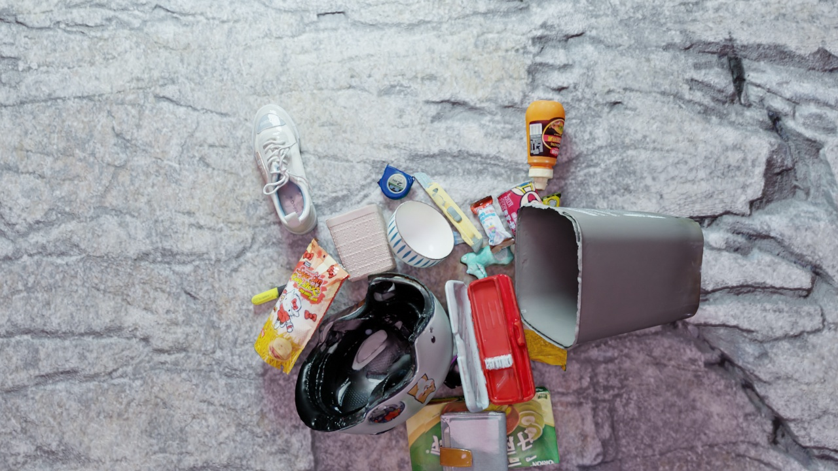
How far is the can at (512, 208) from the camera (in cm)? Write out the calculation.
Opposite edges: (497, 196), (516, 232)
True size across the line of sight ~ 6.7 cm
Apparent size = sqrt((516 - 497)**2 + (232 - 196)**2) = 41 px
Focal length ~ 600 px
Distance from the camera = focal length * true size / apparent size = 600 * 6.7 / 41 = 98.0 cm
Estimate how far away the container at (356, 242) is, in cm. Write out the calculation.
Opposite edges: (351, 210), (373, 274)
True size across the line of sight ~ 11.4 cm
Apparent size = sqrt((373 - 351)**2 + (274 - 210)**2) = 68 px
Distance from the camera = focal length * true size / apparent size = 600 * 11.4 / 68 = 100.6 cm
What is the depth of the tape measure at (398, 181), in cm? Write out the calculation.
Opposite edges: (381, 177), (409, 191)
True size across the line of sight ~ 5.6 cm
Apparent size = sqrt((409 - 381)**2 + (191 - 177)**2) = 31 px
Distance from the camera = focal length * true size / apparent size = 600 * 5.6 / 31 = 108.4 cm
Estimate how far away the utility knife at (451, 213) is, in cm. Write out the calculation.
Opposite edges: (420, 171), (481, 248)
True size across the line of sight ~ 16.9 cm
Apparent size = sqrt((481 - 420)**2 + (248 - 171)**2) = 98 px
Distance from the camera = focal length * true size / apparent size = 600 * 16.9 / 98 = 103.5 cm
